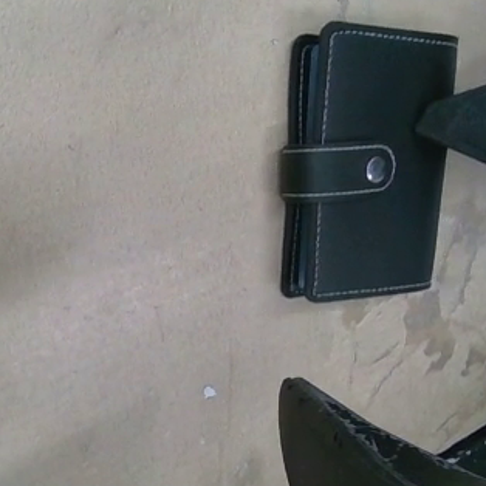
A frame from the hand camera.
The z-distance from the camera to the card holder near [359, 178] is 23.3cm.
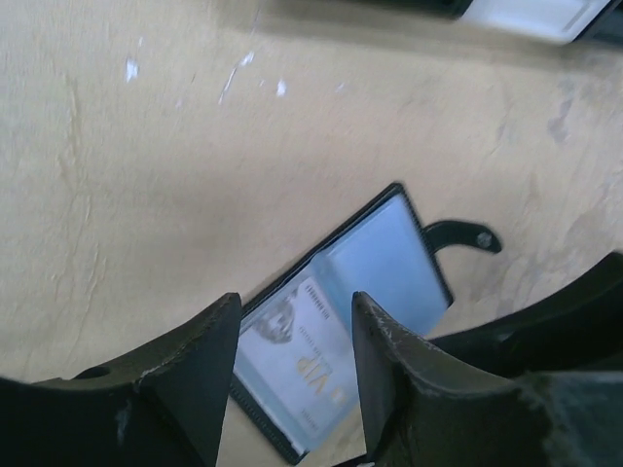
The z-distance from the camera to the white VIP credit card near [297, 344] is 21.0cm.
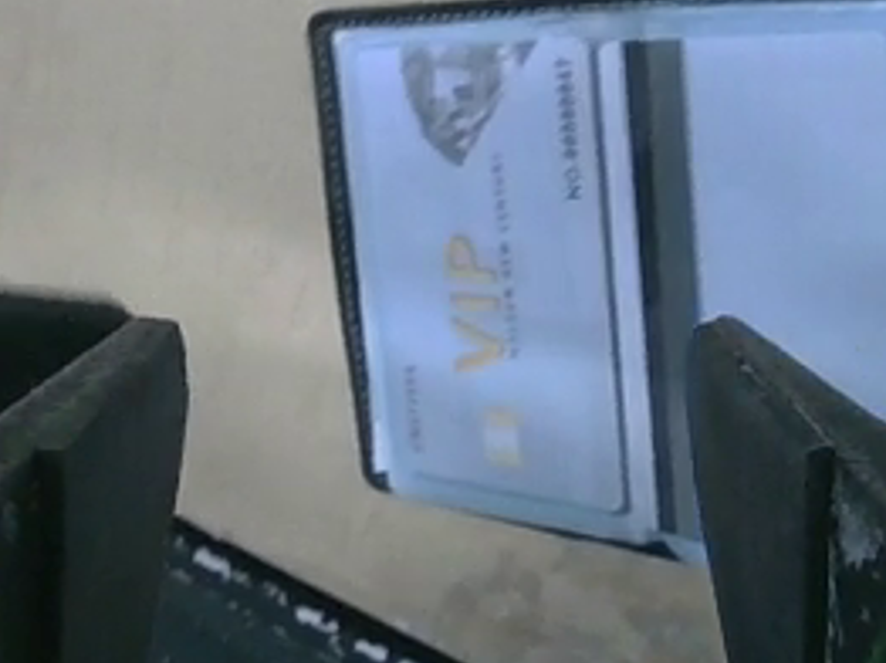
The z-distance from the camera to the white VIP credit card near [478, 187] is 24.7cm.
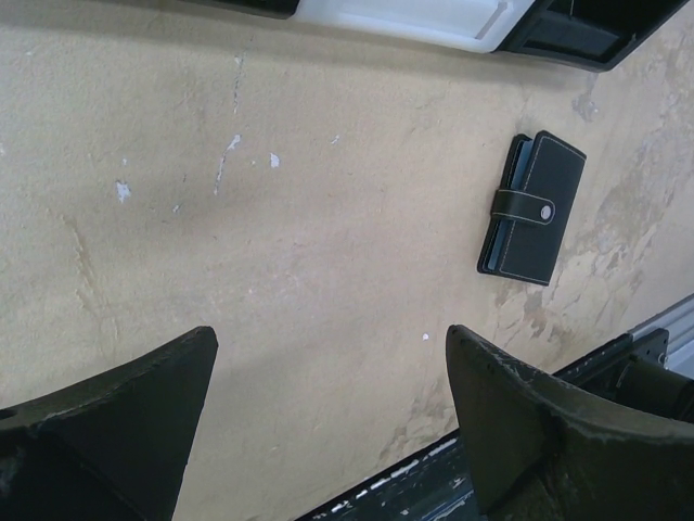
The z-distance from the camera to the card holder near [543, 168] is 29.6cm.
